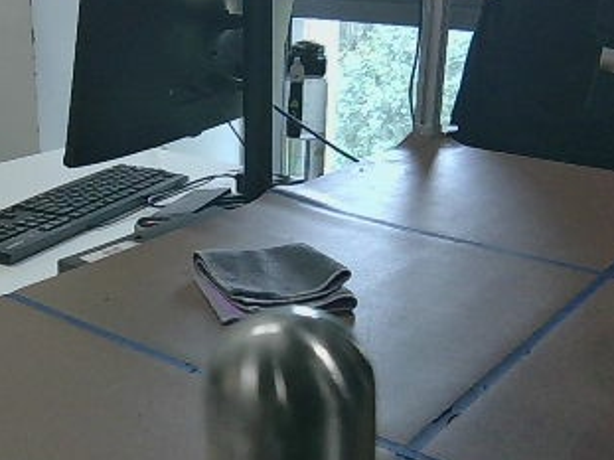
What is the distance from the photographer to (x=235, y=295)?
0.786 meters

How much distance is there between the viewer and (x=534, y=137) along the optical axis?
141.1cm

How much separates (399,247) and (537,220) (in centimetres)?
19.7

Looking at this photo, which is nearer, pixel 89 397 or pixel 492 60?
pixel 89 397

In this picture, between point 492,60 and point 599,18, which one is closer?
point 599,18

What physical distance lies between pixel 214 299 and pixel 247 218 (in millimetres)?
253

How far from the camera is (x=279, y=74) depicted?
1331 mm

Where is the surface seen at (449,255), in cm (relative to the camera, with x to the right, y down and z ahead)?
(14.1, 2.6, 93.9)

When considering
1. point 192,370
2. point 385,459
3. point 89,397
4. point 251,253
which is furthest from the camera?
point 251,253

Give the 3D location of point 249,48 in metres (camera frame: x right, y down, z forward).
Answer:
(-0.077, -0.243, 1.237)

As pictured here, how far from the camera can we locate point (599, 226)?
1.049m

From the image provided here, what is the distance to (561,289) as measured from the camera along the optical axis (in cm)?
86.3

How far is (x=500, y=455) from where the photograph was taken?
587 millimetres

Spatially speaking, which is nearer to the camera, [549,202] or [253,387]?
[253,387]

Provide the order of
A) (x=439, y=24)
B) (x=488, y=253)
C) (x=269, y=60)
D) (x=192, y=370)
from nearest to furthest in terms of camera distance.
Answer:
(x=192, y=370) → (x=488, y=253) → (x=269, y=60) → (x=439, y=24)

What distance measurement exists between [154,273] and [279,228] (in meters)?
0.188

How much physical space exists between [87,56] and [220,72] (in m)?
0.288

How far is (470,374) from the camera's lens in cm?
69.4

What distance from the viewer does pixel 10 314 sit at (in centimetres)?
75.6

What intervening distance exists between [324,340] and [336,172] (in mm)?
1136

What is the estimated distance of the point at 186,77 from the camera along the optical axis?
3.991 ft

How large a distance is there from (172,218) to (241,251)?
1.259ft

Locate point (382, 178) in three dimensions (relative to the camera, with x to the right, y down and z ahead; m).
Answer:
(0.096, -0.066, 1.213)
